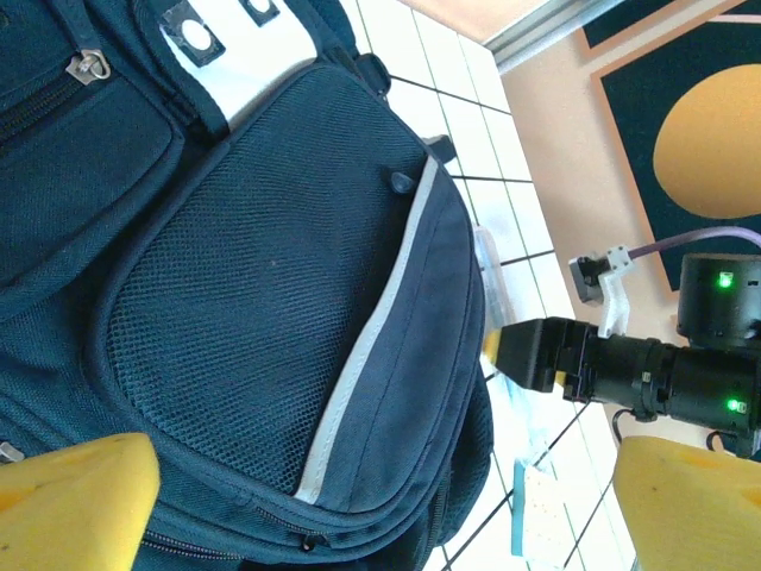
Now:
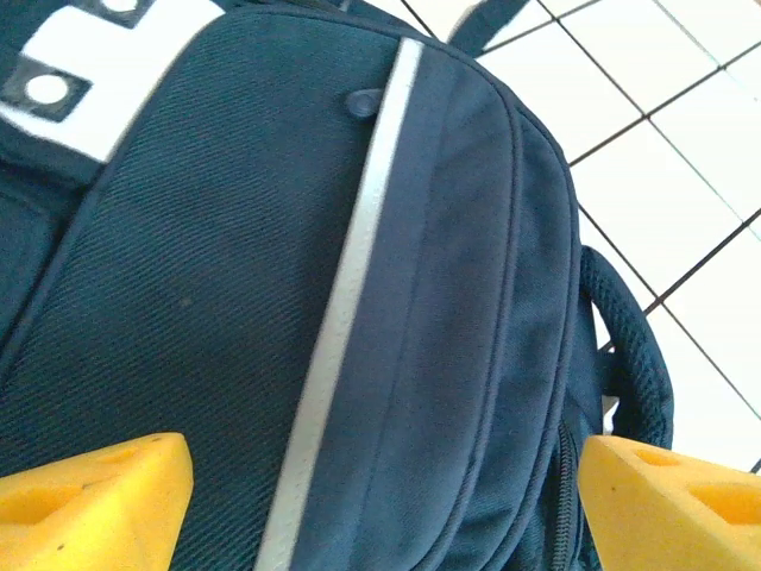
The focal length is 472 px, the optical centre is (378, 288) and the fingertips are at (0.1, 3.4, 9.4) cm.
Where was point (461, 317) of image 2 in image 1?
[435, 347]
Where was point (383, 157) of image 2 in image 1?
[412, 228]
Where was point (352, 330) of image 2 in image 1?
[380, 332]
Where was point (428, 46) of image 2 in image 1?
[439, 168]
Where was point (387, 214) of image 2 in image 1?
[408, 266]
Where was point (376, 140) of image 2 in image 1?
[410, 215]
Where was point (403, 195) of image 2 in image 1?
[416, 258]
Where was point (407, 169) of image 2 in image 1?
[419, 242]
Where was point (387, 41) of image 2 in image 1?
[416, 147]
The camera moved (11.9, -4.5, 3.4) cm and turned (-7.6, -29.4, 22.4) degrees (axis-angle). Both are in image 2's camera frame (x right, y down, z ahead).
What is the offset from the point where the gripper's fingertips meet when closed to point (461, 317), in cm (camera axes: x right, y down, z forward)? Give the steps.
Match in image 1: (435, 347)
Lens distortion: small
Without the rotation = (435, 347) rotated by (7.6, 29.4, -22.4) degrees = (728, 203)
Parallax in x = 728 − 461 = 267 px
Pixels from centre = 728 − 378 = 350 px
Depth = (focal length × move right − pixels from centre × move ahead) ÷ parallax = (472 × 11.9 − 350 × 3.4) ÷ 267 = (5616.8 − 1190) ÷ 267 = 4426.8 ÷ 267 = 16.6 cm
Right of the camera = (x − centre x) × depth ÷ focal length = (461 − 378) × 16.6 ÷ 472 = 2.9 cm
Down from the camera = (y − centre y) × depth ÷ focal length = (317 − 288) × 16.6 ÷ 472 = 1.0 cm
Offset = (right, down, depth) − fingertips = (2.9, 1.0, 16.6) − (0.1, 3.4, 9.4) = (2.8, -2.4, 7.2) cm
Would the fingertips close on that exact spot? no
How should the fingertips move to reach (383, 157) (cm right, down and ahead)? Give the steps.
Match in image 1: (412, 228)
Lens distortion: small
Without the rotation = (412, 228) rotated by (7.6, 29.4, -22.4) degrees = (641, 82)
Parallax in x = 641 − 383 = 258 px
Pixels from centre = 641 − 378 = 263 px
Depth = (focal length × move right − pixels from centre × move ahead) ÷ parallax = (472 × 11.9 − 263 × 3.4) ÷ 258 = (5616.8 − 894.2) ÷ 258 = 4722.6 ÷ 258 = 18.3 cm
Right of the camera = (x − centre x) × depth ÷ focal length = (383 − 378) × 18.3 ÷ 472 = 0.2 cm
Down from the camera = (y − centre y) × depth ÷ focal length = (157 − 288) × 18.3 ÷ 472 = -5.1 cm
Offset = (right, down, depth) − fingertips = (0.2, -5.1, 18.3) − (0.1, 3.4, 9.4) = (0.1, -8.5, 8.9) cm
Would the fingertips close on that exact spot? no
